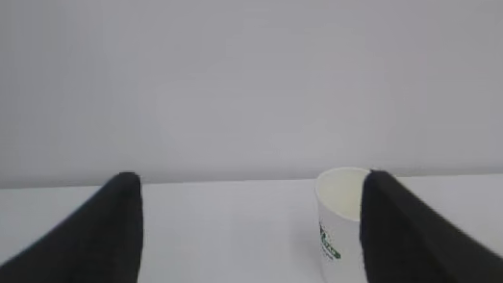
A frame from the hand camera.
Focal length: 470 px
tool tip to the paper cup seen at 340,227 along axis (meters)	0.28
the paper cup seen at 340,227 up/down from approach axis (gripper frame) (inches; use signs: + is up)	-9
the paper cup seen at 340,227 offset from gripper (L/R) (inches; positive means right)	+4
